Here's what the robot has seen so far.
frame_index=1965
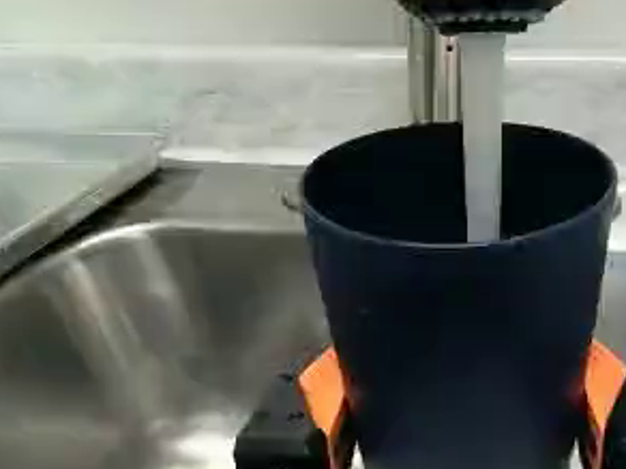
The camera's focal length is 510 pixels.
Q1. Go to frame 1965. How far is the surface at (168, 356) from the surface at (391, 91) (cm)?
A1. 29.0cm

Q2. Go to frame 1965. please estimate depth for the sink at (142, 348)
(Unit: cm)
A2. 46.2cm

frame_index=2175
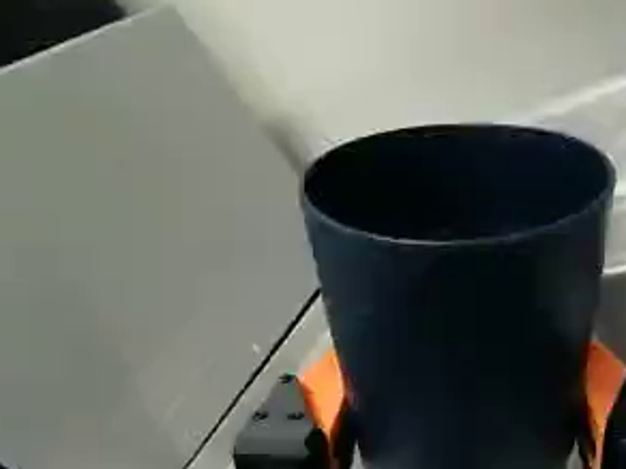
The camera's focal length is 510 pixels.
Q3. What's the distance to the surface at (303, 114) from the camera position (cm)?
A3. 61.7cm

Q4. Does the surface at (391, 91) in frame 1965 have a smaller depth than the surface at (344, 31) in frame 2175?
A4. Yes

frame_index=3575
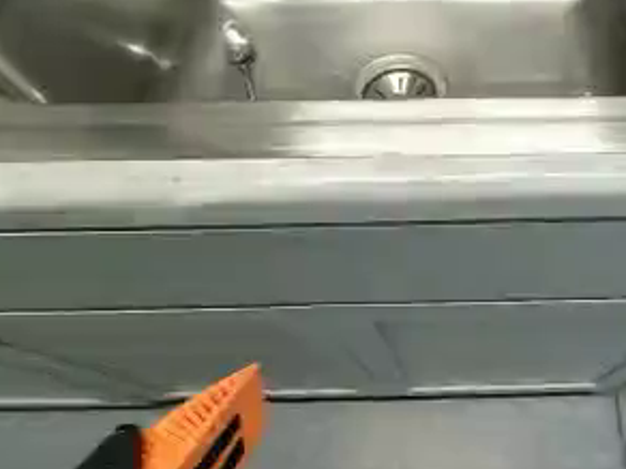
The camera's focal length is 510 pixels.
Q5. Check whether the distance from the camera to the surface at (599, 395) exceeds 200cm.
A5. No

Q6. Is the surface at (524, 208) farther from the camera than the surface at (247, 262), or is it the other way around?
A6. The surface at (247, 262)

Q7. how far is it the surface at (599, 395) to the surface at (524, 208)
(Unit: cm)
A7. 89.5cm

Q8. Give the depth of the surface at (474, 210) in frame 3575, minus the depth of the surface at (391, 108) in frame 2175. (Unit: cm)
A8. -24.9cm

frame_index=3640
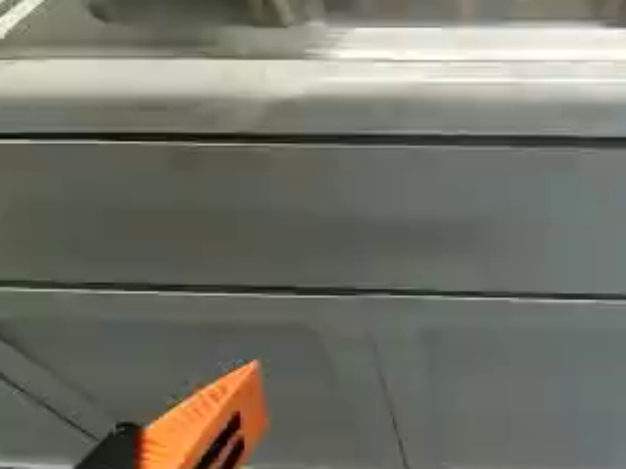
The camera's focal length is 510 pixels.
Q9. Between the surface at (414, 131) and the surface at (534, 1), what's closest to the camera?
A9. The surface at (414, 131)

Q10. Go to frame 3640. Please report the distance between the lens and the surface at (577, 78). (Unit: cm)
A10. 26.7cm

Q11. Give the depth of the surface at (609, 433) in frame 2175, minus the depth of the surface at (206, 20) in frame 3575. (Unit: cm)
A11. -54.5cm

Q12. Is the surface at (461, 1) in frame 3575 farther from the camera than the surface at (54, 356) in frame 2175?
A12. Yes

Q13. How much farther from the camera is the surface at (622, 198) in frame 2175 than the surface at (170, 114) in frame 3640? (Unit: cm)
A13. 5.7cm

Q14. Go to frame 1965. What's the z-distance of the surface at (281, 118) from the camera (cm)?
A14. 49.7cm

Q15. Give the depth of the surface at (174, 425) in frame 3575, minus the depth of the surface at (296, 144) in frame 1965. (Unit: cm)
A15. -34.7cm

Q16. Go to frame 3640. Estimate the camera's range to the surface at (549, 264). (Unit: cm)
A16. 37.1cm

